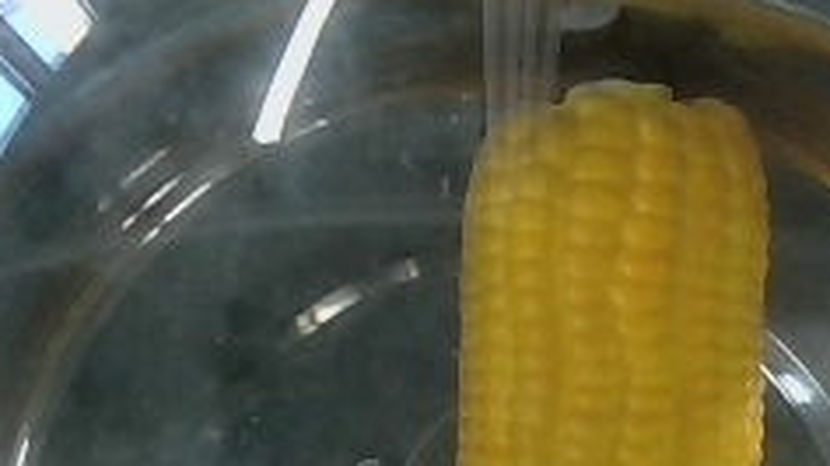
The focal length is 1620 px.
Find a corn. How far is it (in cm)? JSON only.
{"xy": [614, 215], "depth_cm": 24.3}
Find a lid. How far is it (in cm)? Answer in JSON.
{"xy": [54, 383], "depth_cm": 25.4}
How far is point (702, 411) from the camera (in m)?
0.245
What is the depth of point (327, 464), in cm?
29.2
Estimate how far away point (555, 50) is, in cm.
23.9
